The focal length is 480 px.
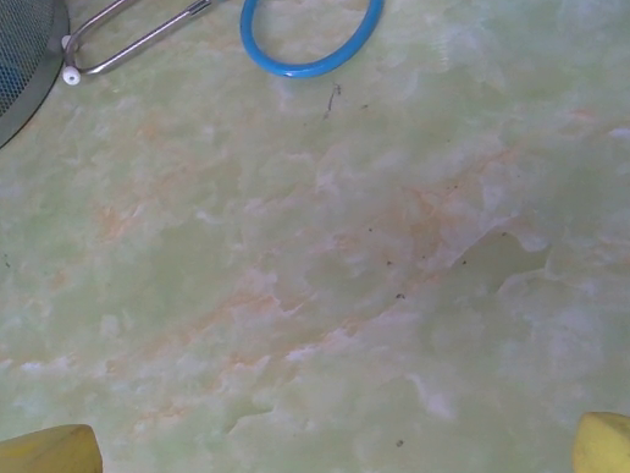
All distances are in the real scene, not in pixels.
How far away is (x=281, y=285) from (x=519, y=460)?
146 mm

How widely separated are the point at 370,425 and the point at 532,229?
12.8 cm

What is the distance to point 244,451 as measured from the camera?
240mm

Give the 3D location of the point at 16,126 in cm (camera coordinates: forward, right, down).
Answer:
(38.0, -23.5, -8.6)

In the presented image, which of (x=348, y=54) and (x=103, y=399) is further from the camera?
(x=348, y=54)

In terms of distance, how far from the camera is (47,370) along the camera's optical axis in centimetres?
29.2

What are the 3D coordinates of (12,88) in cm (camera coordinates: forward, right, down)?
(37.1, -23.1, -11.3)

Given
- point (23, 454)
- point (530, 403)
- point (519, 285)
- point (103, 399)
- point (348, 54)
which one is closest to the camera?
point (23, 454)

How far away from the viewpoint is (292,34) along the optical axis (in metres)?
0.335

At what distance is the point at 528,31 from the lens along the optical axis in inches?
11.12

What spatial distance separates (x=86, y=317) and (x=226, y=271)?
0.098 metres

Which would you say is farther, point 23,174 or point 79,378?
point 23,174

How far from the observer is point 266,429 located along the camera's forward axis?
241 millimetres

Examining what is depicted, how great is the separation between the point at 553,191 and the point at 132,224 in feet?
0.834

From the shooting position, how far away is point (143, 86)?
0.359 meters

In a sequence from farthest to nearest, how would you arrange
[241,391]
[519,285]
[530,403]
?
[241,391] → [519,285] → [530,403]

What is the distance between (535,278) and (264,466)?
16.5 centimetres

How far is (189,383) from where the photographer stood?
262 millimetres

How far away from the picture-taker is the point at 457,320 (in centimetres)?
23.4

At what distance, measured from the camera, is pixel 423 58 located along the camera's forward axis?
11.68 inches

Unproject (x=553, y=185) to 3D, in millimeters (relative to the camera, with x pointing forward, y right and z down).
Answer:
(245, 124, -27)

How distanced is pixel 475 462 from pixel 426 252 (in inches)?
4.09
